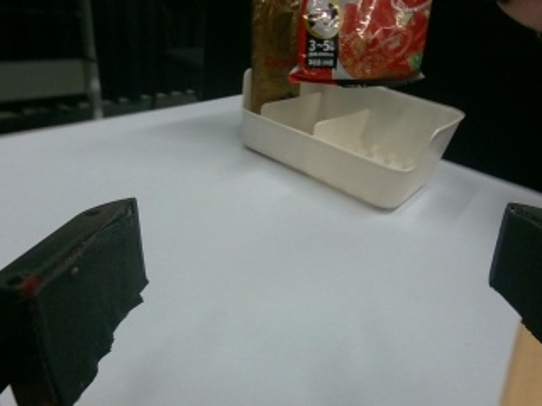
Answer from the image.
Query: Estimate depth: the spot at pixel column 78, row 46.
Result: approx. 1.924 m
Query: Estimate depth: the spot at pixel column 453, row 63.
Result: approx. 0.541 m
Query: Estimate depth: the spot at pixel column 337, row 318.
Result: approx. 0.246 m
